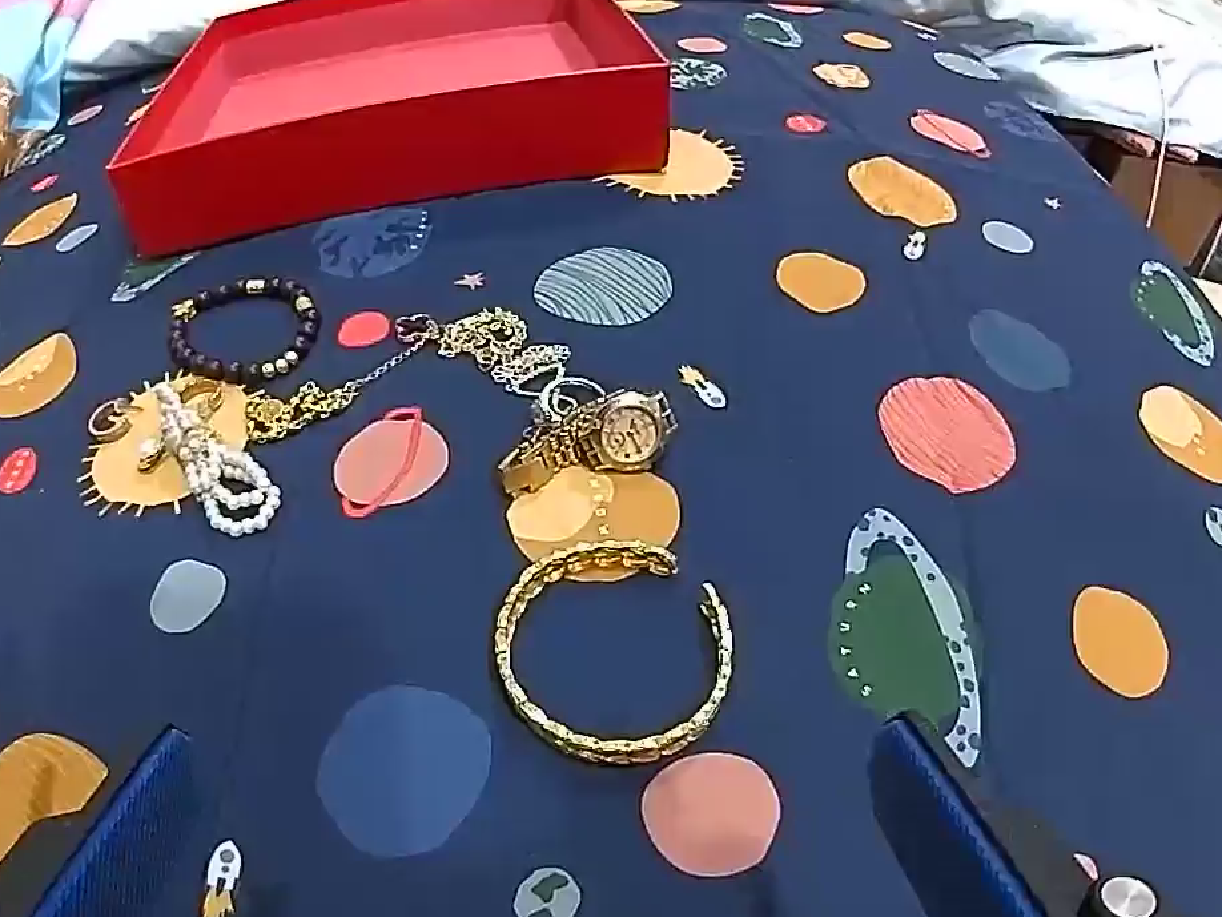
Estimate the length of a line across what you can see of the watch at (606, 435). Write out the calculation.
True size ≈ 4.9 cm
Opposite edges: (505, 456), (674, 422)
Apparent size = √((674 − 505)² + (456 − 422)²) = 172 px
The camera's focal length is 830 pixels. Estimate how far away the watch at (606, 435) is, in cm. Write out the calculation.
Depth = focal length × true size ÷ apparent size = 830 × 4.9 ÷ 172 = 23.6 cm
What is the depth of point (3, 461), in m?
0.261
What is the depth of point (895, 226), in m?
0.308
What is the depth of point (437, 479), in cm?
23.9
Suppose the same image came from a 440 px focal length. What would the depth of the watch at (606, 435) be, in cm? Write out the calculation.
Depth = focal length × true size ÷ apparent size = 440 × 4.9 ÷ 172 = 12.5 cm
